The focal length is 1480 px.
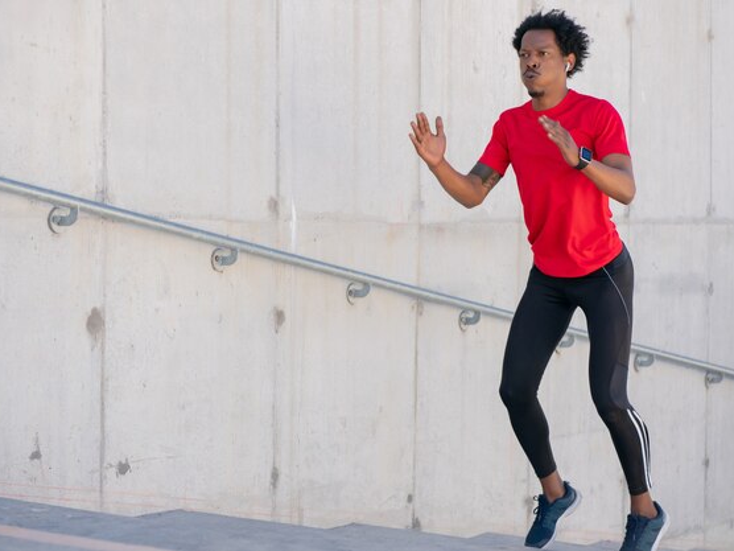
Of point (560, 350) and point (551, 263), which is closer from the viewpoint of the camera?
point (551, 263)

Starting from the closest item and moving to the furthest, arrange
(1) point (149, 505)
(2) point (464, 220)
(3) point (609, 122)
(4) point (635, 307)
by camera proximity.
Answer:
(3) point (609, 122) < (1) point (149, 505) < (2) point (464, 220) < (4) point (635, 307)

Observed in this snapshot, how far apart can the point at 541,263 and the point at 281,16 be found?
6.37 ft

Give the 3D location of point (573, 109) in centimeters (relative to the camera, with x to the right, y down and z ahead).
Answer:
(63, -51, 454)

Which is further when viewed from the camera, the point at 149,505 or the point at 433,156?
the point at 149,505

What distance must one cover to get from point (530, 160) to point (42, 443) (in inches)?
75.9

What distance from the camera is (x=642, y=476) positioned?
4.57 m

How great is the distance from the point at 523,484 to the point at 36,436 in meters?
3.22

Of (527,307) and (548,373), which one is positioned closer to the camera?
(527,307)

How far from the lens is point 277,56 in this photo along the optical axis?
19.7ft

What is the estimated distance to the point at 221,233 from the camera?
5766 mm

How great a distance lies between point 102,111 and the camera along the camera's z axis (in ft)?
17.2

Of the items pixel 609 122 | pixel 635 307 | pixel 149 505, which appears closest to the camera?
pixel 609 122

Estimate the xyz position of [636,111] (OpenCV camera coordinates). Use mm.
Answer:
(1532, -929, 8425)

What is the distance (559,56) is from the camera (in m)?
4.63

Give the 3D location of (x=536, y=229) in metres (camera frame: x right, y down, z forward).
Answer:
(0.52, -0.14, 4.59)

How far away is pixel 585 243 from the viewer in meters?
4.54

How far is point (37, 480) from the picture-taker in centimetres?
507

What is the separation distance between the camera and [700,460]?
923cm

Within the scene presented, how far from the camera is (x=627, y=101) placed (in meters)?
8.33

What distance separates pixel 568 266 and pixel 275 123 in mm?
1883

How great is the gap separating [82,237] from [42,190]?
0.38 metres

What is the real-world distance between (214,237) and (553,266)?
1481mm
